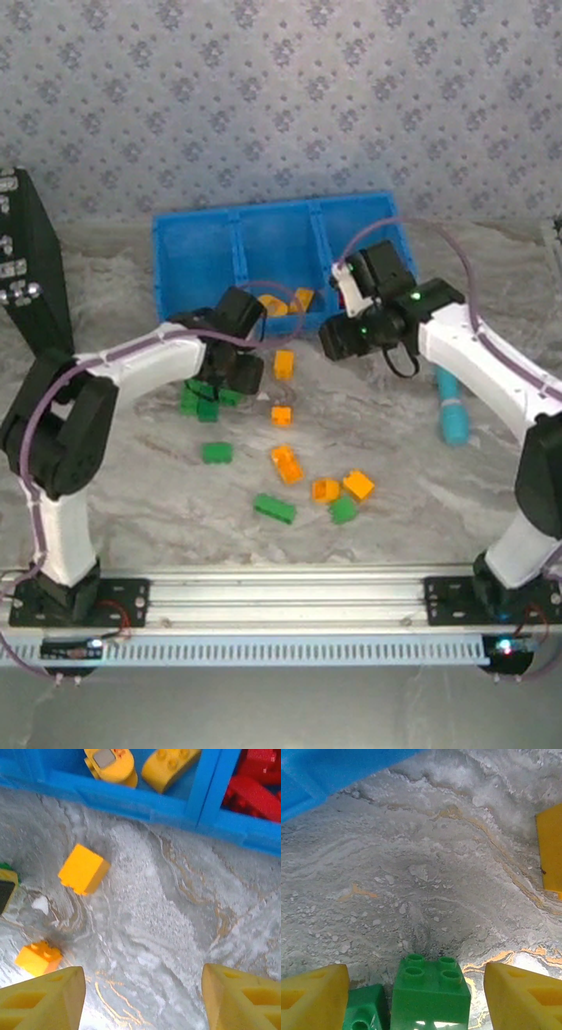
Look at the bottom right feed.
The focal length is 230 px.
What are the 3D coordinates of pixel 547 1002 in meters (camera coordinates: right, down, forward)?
(0.039, 0.035, 0.072)

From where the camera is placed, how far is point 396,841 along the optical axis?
118mm

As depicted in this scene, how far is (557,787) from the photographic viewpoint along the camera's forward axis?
0.115 m

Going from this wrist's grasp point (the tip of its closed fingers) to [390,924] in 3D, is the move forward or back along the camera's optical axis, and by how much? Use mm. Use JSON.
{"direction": "forward", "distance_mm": 29}

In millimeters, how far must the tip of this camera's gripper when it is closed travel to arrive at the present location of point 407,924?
34

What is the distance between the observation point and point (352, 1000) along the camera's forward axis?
0.112 meters

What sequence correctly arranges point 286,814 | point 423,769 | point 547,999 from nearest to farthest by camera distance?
point 547,999 < point 286,814 < point 423,769

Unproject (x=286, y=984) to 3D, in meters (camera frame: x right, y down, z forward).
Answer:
(-0.043, 0.030, 0.070)

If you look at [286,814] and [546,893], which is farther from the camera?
[546,893]

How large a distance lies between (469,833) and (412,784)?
3.8 cm

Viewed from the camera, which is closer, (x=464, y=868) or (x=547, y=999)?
(x=547, y=999)

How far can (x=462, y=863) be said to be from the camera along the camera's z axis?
119 millimetres

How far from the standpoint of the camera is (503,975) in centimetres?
7.7

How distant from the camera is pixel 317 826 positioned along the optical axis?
4.63 inches

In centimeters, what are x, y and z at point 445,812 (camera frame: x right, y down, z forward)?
(1.2, -3.9, 11.7)

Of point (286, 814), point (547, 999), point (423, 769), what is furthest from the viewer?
point (423, 769)

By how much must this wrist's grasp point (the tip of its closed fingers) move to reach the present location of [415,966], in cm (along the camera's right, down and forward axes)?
(0.0, 0.1, 1.3)

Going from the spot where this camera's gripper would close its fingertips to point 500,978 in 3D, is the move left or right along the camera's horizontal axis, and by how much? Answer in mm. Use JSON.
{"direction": "right", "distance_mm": 29}

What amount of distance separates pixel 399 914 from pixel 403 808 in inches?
2.14

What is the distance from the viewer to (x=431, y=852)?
0.118 m

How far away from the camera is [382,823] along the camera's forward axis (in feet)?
0.385

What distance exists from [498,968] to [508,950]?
0.144 ft

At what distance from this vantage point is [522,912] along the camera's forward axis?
0.121m

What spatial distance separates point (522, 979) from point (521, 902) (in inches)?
2.12

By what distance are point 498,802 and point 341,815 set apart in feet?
0.264

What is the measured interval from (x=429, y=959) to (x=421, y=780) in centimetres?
9.3

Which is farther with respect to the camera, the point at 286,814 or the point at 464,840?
the point at 464,840
